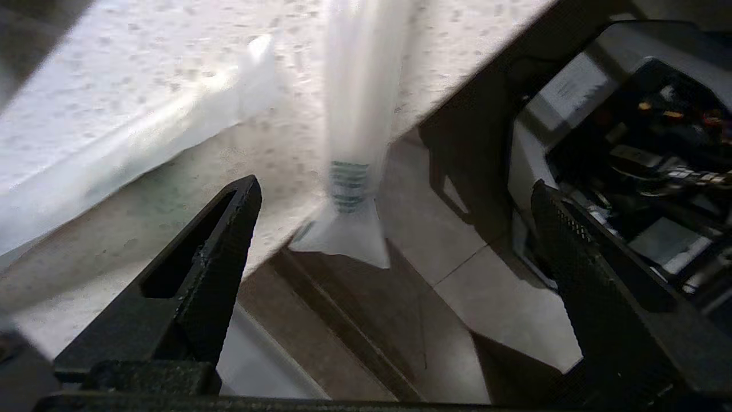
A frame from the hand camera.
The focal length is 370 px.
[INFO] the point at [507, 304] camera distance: 100.2 centimeters
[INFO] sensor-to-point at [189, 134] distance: 14.1 centimeters
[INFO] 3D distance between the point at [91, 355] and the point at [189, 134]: 9.6 centimeters
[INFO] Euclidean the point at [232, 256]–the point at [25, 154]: 13.6 centimeters
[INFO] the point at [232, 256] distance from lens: 9.8 centimeters
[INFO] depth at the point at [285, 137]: 15.0 centimeters
